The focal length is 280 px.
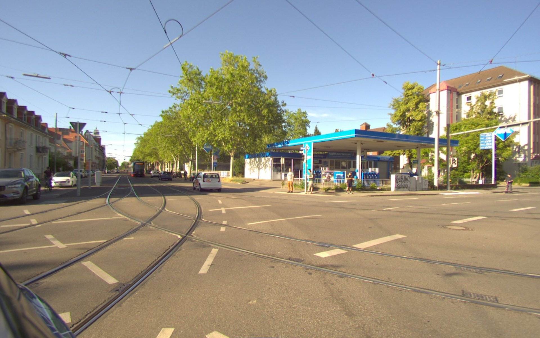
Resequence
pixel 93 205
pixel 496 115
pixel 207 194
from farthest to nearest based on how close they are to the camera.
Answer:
pixel 496 115, pixel 207 194, pixel 93 205

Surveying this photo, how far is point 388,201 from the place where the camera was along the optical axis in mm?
14752

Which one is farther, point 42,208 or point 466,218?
point 42,208

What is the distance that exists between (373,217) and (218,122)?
32395 mm

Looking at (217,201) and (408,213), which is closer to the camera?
(408,213)

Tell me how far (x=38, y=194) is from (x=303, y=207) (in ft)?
48.9

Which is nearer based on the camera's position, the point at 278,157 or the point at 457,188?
the point at 457,188

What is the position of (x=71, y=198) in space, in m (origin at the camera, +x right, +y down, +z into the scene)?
(-9.84, 1.50, 14.17)

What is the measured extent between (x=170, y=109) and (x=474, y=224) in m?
51.2

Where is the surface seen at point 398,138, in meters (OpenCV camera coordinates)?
(12.96, -2.84, 27.48)

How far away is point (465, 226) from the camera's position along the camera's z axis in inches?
293

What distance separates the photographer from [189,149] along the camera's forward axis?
2255 inches

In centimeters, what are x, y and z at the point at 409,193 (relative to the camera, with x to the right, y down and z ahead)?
(1132, 190, 2204)

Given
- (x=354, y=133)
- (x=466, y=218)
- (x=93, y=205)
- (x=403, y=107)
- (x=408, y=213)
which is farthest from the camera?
(x=403, y=107)

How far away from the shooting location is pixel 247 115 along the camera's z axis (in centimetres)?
3317

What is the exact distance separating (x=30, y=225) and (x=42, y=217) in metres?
1.50

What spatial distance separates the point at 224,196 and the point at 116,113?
10.8 m

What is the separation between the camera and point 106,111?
2001 cm

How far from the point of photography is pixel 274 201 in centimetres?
1338

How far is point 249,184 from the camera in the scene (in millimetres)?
33531

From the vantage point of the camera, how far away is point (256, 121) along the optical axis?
3324 centimetres

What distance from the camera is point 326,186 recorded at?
22321 millimetres

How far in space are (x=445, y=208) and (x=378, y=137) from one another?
15.7 metres
